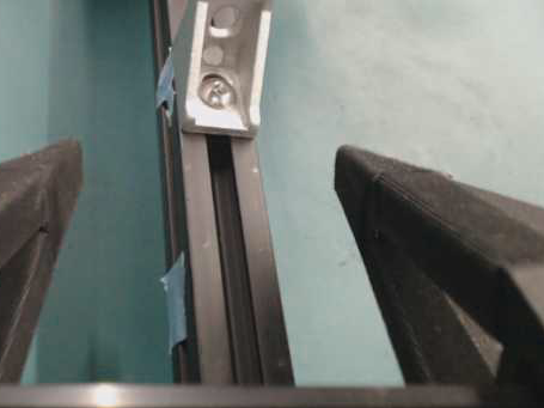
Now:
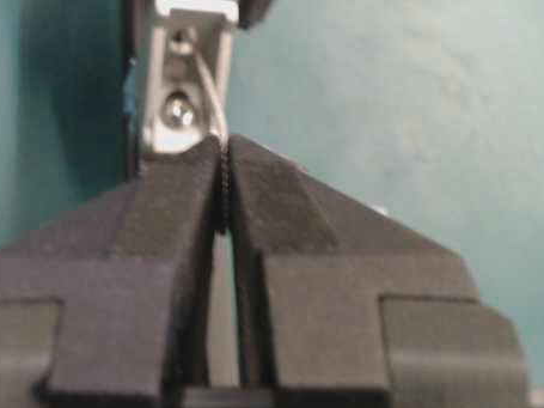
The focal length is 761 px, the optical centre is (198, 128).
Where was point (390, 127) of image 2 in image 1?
[411, 144]
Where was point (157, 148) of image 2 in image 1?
[197, 123]
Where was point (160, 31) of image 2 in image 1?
[204, 5]
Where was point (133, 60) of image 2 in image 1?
[170, 48]
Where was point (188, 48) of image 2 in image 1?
[226, 31]
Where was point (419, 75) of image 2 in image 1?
[434, 101]
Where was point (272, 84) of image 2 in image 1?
[294, 100]
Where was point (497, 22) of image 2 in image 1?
[505, 58]
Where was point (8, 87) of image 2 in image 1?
[41, 89]
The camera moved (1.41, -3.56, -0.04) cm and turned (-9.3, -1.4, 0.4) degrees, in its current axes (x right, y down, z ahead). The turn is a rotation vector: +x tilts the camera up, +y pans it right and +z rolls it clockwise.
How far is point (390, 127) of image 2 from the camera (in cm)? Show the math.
In image 1: (411, 144)
Lens distortion: small
With the camera's turn undone = (411, 144) rotated by (9.3, 1.4, -0.4) degrees = (433, 18)
Shift in y = 18 − 127 = -109 px
Pixels from centre = 18 − 128 = -110 px
Depth = (focal length × move down − pixels from centre × move ahead) ÷ shift = (761 × (-3.56) − (-110) × (-0.04)) ÷ (-109) = (-2709.16 − 4.4) ÷ (-109) = -2713.56 ÷ (-109) = 24.9 cm
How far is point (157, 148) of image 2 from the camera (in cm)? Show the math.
In image 1: (197, 123)
Lens distortion: small
With the camera's turn undone = (197, 123) rotated by (9.3, 1.4, -0.4) degrees = (215, -2)
Shift in y = -2 − 148 = -150 px
Pixels from centre = -2 − 128 = -130 px
Depth = (focal length × move down − pixels from centre × move ahead) ÷ shift = (761 × (-3.56) − (-130) × (-0.04)) ÷ (-150) = (-2709.16 − 5.2) ÷ (-150) = -2714.36 ÷ (-150) = 18.1 cm
